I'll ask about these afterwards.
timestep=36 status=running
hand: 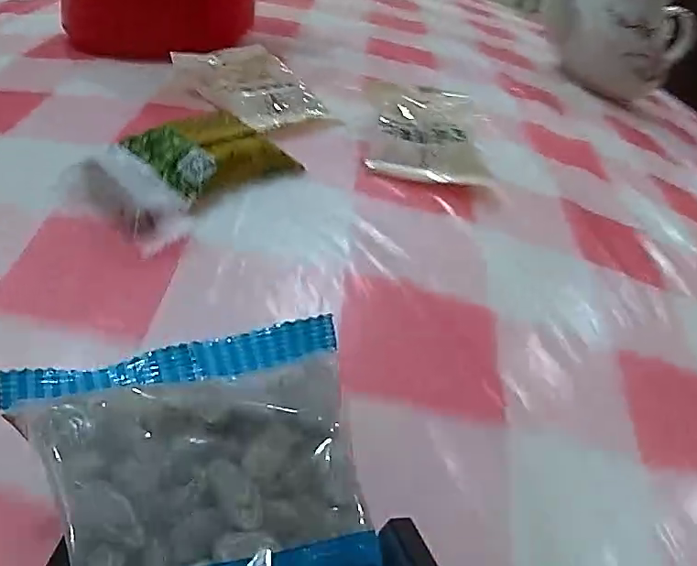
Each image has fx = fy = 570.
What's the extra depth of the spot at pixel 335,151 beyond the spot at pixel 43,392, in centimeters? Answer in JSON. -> {"result_cm": 17.8}
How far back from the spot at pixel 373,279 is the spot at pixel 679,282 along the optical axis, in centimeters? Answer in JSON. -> {"result_cm": 7.2}
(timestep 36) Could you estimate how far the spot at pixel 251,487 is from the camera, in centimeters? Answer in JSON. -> {"result_cm": 10.0}
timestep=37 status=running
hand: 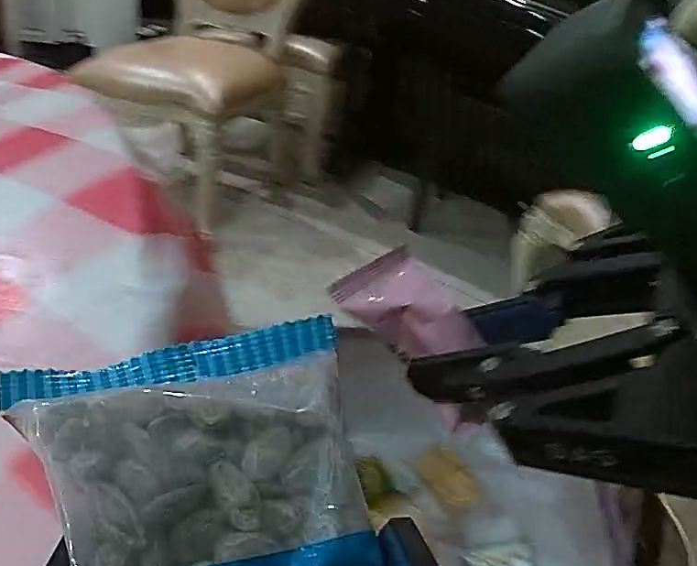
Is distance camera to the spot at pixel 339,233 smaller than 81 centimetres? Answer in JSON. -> {"result": false}
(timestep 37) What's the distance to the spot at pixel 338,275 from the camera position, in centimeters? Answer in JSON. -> {"result_cm": 152.5}
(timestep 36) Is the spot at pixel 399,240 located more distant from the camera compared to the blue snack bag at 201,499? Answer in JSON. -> {"result": true}
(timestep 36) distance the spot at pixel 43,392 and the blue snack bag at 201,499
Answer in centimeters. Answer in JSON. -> {"result_cm": 4.1}
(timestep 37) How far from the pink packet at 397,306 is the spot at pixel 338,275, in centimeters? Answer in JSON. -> {"result_cm": 133.8}
